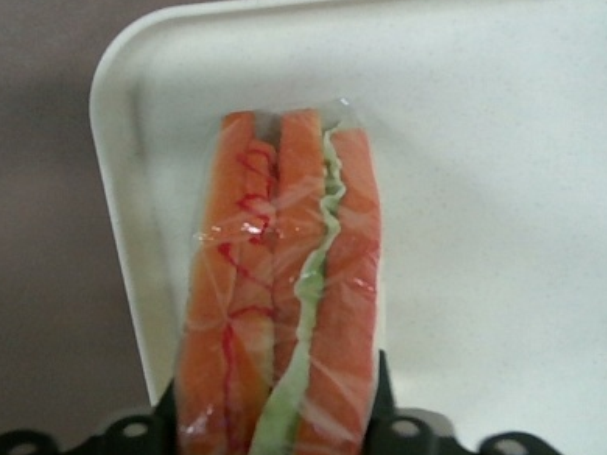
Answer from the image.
From the fingertips, the distance to the sandwich at 284,309 comes to 1.4 inches.
For a straight-on approach to the smooth matt tray at 579,208, shift the end effector 3.8 inches to the right and 1.5 inches up.
Along the gripper's pointing direction, the smooth matt tray at 579,208 lies ahead of the fingertips by 1.9 inches.
